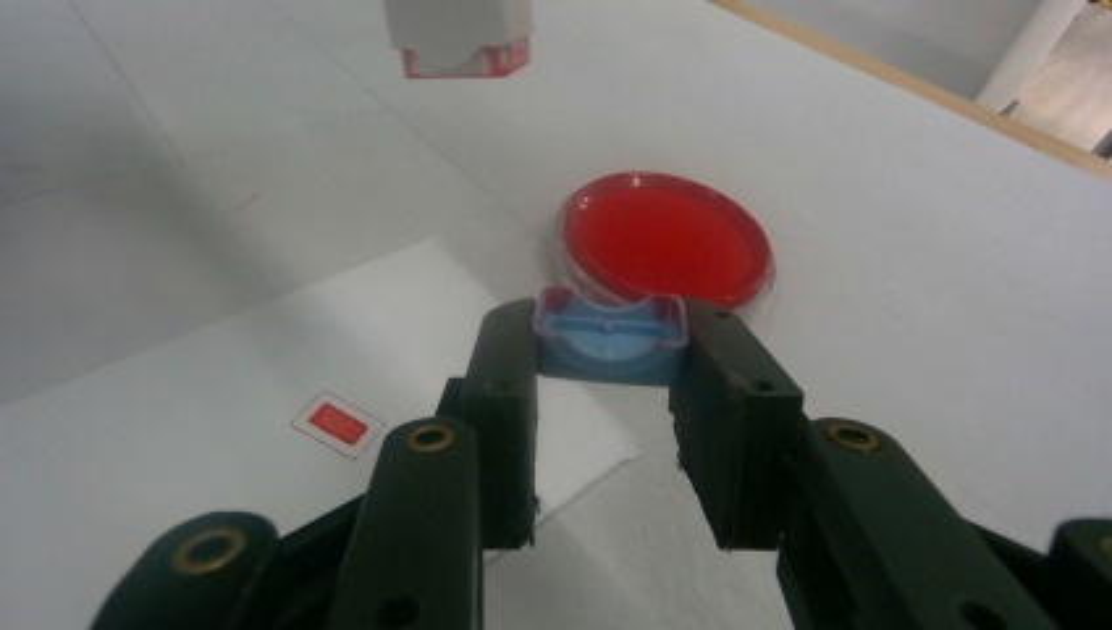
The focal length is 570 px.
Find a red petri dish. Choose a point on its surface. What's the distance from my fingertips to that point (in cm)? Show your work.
Where the fingertips would meet: pixel (600, 347), depth ≈ 11.2 cm
Red petri dish: pixel (659, 237), depth ≈ 20.6 cm
Forward = object depth - fingertip depth = 20.6 - 11.2 = 9.4 cm
Right of the fingertips ≈ 2.9 cm
Down from the fingertips ≈ -3.4 cm
Distance = √(forward² + right² + down²) = √(9.4² + 2.9² + (-3.4)²) = 10.4 cm
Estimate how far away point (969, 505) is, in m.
0.159
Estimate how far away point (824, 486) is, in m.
0.062
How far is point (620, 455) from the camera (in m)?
0.156
